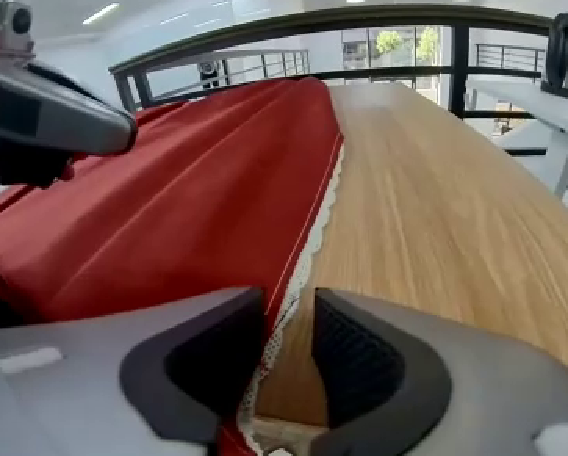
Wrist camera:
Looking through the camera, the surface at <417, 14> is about 20.7 inches away.
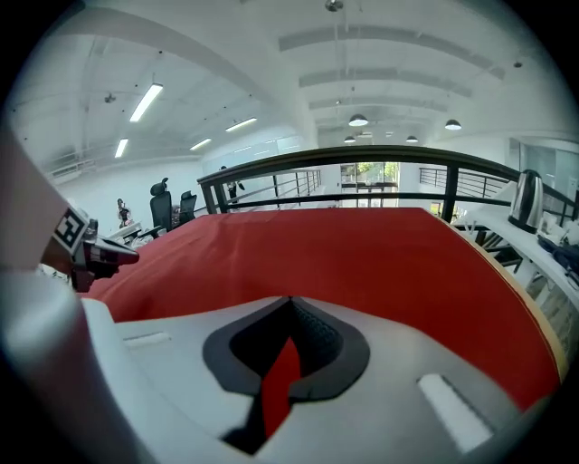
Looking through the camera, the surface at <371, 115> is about 167.6 inches away.
